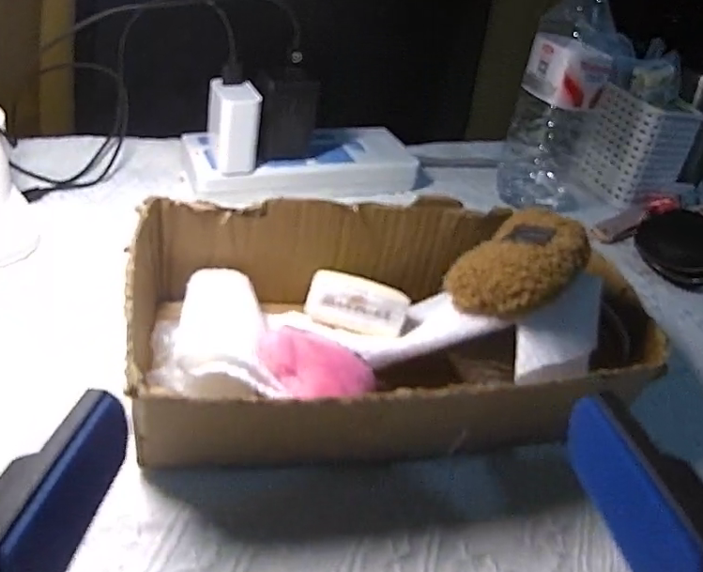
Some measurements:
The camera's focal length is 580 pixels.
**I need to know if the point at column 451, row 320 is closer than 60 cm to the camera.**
Yes.

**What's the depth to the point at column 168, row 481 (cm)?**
23.7 cm.

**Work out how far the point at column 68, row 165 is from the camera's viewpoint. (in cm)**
39.9 cm.

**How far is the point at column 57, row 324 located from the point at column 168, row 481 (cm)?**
11.6 cm.

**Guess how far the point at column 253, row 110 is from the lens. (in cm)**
38.0 cm.

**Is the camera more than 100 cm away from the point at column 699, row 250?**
No.

